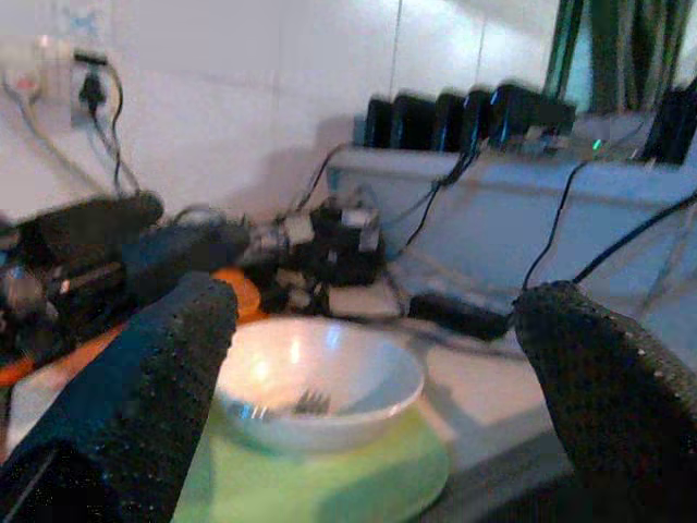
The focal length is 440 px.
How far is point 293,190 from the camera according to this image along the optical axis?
88.5cm

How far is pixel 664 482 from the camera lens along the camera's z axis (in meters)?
0.06

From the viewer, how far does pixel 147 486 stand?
2.41 inches

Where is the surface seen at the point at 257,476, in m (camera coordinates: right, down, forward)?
(-0.061, 0.147, 0.295)

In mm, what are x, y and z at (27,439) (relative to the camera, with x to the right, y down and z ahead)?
(-39, 22, 54)

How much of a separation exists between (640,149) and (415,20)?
2.072 feet

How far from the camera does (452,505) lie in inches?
11.76

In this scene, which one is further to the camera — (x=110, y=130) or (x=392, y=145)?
(x=392, y=145)

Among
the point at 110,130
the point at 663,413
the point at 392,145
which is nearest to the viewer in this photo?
the point at 663,413

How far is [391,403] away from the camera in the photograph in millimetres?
320

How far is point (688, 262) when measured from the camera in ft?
1.36

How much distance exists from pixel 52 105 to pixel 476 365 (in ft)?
2.27

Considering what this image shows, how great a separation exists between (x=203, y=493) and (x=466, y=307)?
41.7 cm

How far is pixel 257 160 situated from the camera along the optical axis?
83.6 cm

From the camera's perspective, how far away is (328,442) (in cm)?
27.7

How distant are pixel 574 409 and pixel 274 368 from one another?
0.32m

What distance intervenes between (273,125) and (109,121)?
0.28 meters

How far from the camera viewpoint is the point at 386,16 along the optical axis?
916mm

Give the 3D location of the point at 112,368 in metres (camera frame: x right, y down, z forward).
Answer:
(-0.033, 0.016, 0.062)

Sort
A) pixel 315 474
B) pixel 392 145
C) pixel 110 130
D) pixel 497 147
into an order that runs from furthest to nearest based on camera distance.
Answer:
pixel 392 145 > pixel 110 130 > pixel 497 147 > pixel 315 474

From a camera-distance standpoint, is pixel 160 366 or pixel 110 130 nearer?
pixel 160 366

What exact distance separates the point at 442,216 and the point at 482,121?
0.16 m

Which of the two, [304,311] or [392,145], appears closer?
[304,311]
